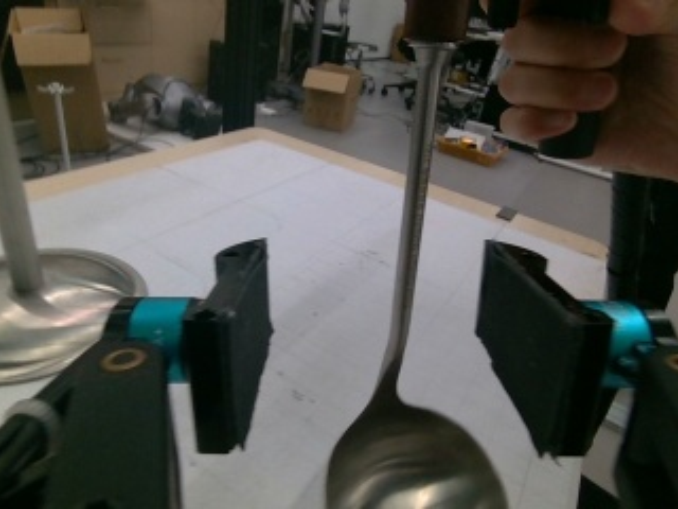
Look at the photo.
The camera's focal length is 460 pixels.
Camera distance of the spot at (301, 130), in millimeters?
About 2920 mm.
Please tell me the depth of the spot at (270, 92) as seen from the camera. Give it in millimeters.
Somewhere near 3518 mm.
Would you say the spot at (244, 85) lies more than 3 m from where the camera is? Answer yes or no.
no
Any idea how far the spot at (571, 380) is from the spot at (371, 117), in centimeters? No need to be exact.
About 360 cm apart.
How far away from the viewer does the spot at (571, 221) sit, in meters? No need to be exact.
It's 2.30 m away.
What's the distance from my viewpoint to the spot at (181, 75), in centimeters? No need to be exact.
Somewhere near 301 cm.
